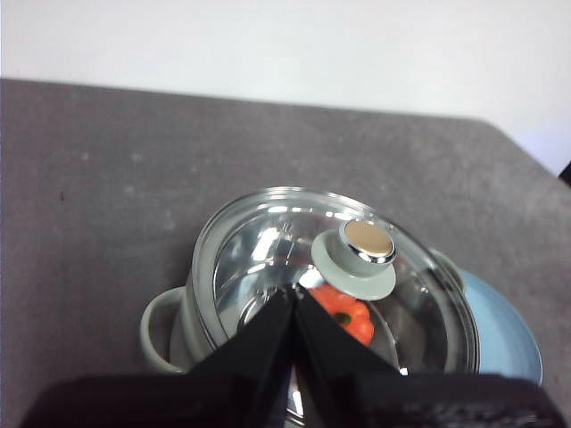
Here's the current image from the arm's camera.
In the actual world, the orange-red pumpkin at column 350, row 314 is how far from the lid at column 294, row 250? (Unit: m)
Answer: 0.099
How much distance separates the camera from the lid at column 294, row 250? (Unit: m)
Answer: 0.412
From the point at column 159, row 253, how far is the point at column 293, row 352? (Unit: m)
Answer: 0.389
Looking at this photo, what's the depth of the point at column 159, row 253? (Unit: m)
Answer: 0.472
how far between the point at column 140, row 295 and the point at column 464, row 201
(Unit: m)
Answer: 0.605
